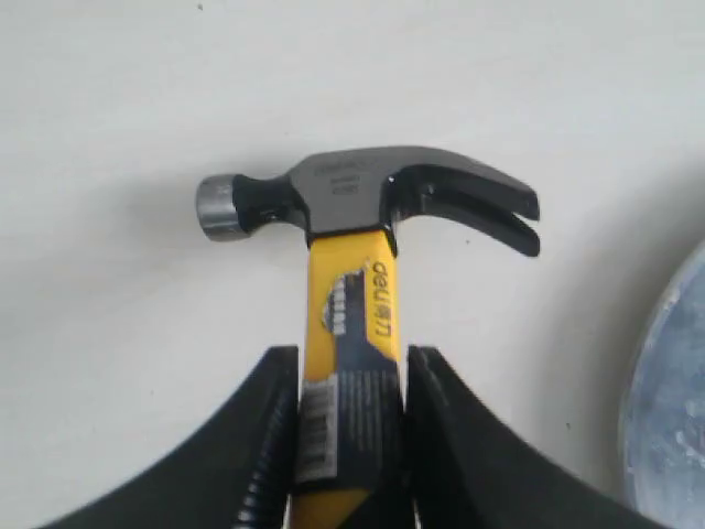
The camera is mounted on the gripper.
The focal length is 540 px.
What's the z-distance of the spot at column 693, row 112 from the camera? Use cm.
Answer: around 19.5 cm
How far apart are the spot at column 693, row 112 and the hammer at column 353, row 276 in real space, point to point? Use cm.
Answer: around 15.7 cm
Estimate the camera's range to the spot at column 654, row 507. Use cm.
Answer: around 19.5 cm
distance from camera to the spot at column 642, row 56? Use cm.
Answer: around 19.5 cm
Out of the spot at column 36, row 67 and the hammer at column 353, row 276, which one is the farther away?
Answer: the spot at column 36, row 67
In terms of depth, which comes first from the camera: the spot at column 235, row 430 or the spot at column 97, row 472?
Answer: the spot at column 235, row 430
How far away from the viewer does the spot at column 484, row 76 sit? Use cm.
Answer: around 19.8 cm
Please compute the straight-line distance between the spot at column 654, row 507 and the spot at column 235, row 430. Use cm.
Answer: around 18.2 cm
